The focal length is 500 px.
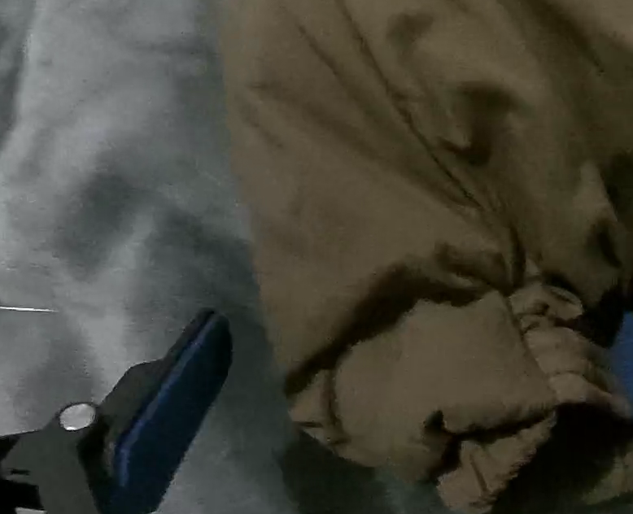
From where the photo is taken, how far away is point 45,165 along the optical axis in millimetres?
176

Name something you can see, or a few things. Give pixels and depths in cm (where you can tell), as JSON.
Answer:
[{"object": "grey blanket-covered bed", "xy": [35, 116], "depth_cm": 18.7}, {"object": "large olive-brown padded jacket", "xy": [580, 84]}]

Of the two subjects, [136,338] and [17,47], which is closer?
[136,338]

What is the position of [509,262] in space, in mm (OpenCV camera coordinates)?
(39, 2, 96)

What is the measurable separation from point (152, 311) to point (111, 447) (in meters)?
0.079

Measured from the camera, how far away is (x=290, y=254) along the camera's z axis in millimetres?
106

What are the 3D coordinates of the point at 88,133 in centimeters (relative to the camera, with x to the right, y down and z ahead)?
(-9.0, -4.4, 17.6)

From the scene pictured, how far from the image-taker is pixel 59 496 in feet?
0.206

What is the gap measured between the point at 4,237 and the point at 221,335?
0.392 ft

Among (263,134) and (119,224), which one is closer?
(263,134)

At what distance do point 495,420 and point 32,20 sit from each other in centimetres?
26.9

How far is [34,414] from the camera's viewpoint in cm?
14.0

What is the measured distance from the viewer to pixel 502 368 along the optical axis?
8.8 cm

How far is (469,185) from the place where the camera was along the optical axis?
0.311 ft

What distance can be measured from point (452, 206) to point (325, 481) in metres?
0.082

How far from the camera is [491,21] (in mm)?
86

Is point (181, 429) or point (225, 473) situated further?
point (225, 473)

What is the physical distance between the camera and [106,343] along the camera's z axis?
14.8 centimetres
